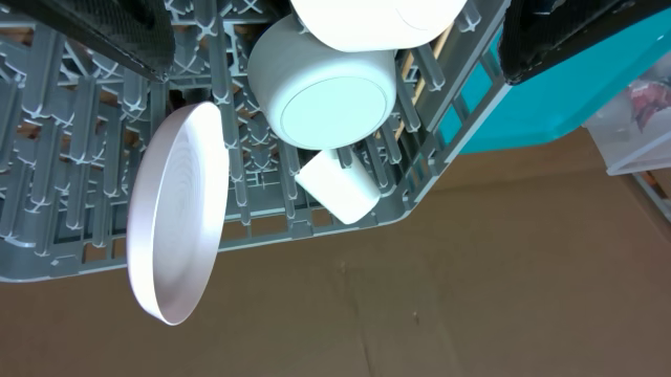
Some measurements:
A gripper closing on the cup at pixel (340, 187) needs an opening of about 2.5 inches.
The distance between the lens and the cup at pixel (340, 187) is 14.6 inches.
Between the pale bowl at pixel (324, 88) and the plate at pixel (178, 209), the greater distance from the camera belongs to the plate.
